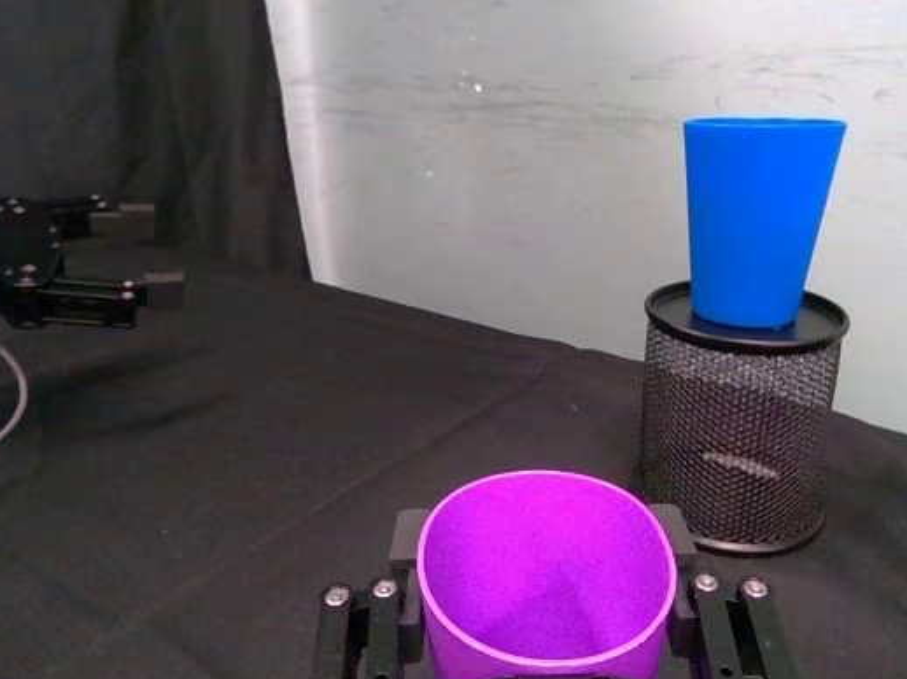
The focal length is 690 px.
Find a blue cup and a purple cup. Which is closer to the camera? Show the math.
Blue cup: at (757, 217), depth ≈ 26.4 cm
Purple cup: at (541, 574), depth ≈ 16.7 cm
Comparison: 16.7 < 26.4
Closer to the camera: purple cup
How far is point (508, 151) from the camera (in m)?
0.859
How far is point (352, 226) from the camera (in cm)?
106.8
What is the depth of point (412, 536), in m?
0.152
